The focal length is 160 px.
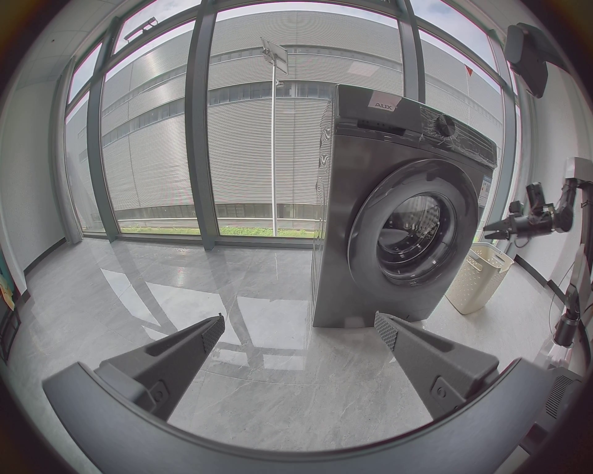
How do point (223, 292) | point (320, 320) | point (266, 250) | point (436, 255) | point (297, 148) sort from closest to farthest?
point (436, 255), point (320, 320), point (223, 292), point (297, 148), point (266, 250)

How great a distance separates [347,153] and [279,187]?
85.5cm

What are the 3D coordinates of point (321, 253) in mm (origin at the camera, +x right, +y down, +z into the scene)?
(75, 52, 486)

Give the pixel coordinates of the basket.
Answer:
[478,278]

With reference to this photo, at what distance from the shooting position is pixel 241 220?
49.68 inches

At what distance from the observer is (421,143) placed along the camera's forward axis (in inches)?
11.64

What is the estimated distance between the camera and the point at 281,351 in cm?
54.4

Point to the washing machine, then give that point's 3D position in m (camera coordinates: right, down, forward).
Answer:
[402, 210], at (0.294, -0.072, 0.393)

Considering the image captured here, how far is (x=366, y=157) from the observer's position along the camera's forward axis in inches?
13.08

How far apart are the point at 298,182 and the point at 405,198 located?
33.21 inches

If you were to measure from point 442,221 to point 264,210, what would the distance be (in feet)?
3.618

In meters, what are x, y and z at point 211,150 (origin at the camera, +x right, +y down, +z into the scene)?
(-0.627, -0.630, 1.007)

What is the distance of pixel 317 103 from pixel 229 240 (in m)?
1.206

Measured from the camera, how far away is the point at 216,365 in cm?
46.1

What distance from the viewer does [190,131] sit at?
79.5cm

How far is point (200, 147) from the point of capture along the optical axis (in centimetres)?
91.1

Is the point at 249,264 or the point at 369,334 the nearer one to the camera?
the point at 369,334

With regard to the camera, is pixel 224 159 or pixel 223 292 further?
pixel 224 159

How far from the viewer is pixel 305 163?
3.436 ft
